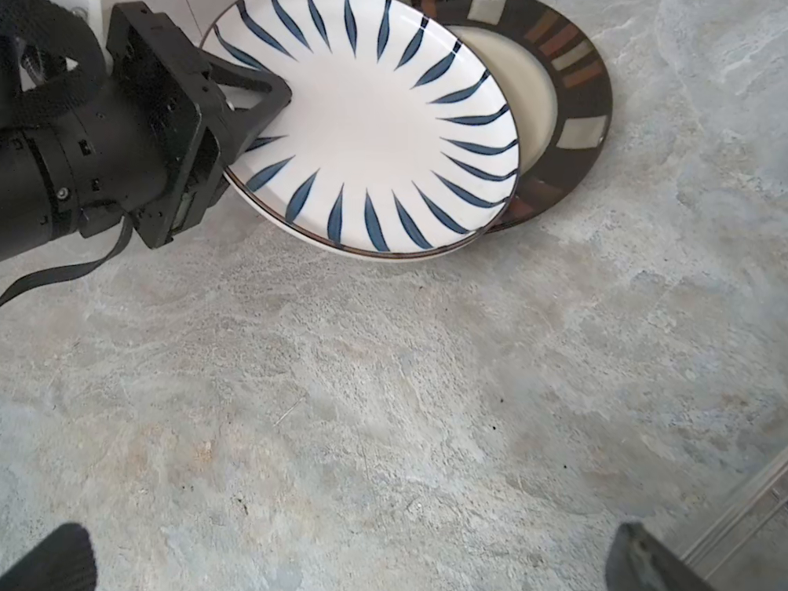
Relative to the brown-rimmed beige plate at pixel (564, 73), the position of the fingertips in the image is lower.
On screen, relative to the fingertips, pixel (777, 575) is lower.
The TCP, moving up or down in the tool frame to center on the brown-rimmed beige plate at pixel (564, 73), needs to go 25mm up.
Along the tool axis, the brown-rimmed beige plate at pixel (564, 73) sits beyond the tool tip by 330mm.
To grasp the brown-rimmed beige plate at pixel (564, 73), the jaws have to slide right.
